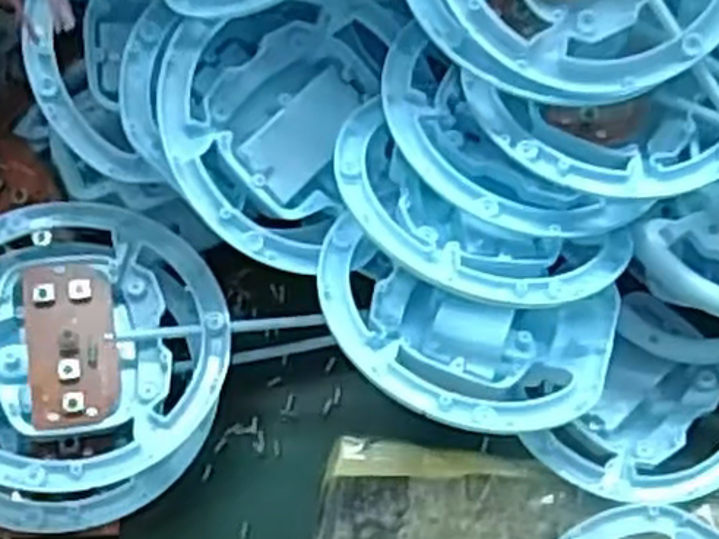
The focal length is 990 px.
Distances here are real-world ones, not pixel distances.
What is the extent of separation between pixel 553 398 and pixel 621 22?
0.122m

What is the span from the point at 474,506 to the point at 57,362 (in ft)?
0.501

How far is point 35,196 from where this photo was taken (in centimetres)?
39.7

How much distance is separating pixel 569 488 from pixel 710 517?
52mm

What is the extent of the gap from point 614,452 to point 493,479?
0.149 ft

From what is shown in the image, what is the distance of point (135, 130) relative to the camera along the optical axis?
0.348m

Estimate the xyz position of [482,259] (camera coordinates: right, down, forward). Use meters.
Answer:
(0.041, -0.003, 0.323)

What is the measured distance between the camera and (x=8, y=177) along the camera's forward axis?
1.302 feet

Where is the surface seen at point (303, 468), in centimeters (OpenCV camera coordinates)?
(-2.1, 7.6, 38.6)

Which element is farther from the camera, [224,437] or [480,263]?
[224,437]

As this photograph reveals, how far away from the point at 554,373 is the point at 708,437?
9.1cm

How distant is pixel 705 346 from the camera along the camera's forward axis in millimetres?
369

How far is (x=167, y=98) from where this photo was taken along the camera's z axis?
1.093 feet

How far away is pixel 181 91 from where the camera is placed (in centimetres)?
33.5

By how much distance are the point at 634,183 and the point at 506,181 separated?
0.046 m

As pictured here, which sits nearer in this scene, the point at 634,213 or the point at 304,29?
the point at 634,213

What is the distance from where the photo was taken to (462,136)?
341mm

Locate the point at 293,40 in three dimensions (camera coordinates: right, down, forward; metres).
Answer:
(-0.023, -0.083, 0.364)

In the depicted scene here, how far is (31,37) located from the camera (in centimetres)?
35.1

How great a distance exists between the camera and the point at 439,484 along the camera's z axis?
1.167 feet
